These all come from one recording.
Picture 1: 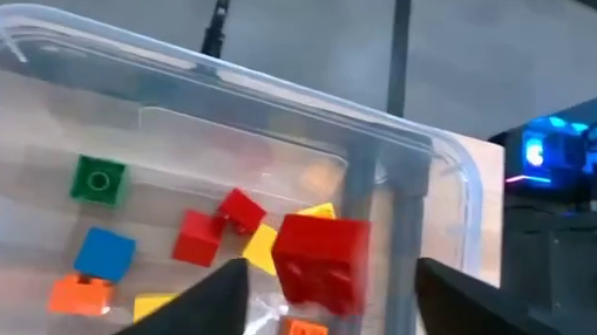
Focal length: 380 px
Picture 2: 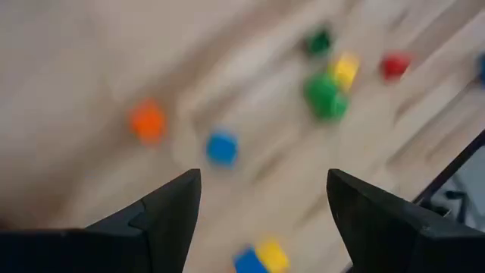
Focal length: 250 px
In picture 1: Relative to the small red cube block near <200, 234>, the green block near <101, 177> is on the left in the image.
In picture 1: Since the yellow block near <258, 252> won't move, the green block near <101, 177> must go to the right in the image to meet it.
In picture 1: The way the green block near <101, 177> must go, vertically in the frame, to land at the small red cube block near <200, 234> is down.
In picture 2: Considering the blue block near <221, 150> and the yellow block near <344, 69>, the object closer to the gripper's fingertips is the blue block.
